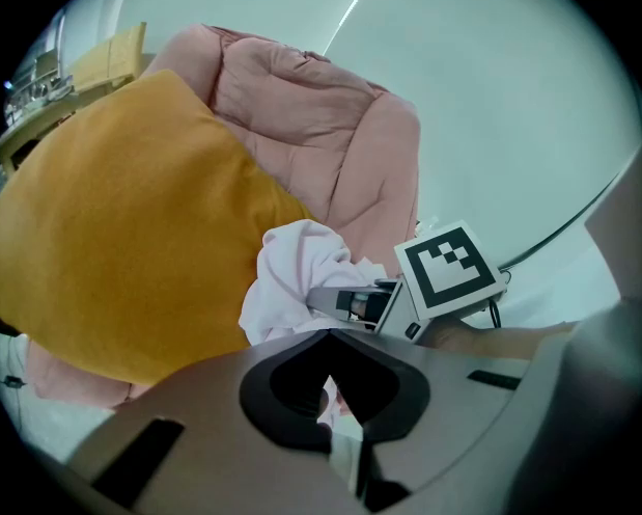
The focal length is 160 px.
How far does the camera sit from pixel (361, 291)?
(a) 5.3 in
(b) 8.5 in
a
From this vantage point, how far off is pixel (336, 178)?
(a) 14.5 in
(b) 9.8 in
a
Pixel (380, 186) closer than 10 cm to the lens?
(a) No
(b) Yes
a
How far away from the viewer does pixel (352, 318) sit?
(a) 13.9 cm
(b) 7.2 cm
a
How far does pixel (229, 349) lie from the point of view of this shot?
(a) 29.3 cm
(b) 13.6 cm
b
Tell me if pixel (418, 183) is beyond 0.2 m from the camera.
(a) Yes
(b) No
a
